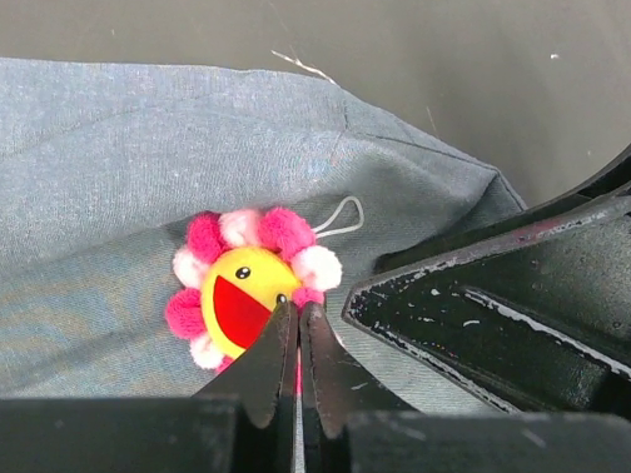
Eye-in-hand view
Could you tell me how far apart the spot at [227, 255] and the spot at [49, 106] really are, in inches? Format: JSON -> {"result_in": 3.1}
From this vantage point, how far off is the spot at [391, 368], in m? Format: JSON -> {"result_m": 0.190}
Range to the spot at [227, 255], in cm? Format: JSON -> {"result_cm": 15.0}
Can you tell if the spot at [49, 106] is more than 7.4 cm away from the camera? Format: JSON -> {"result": true}
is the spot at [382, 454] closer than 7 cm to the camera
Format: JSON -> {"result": true}
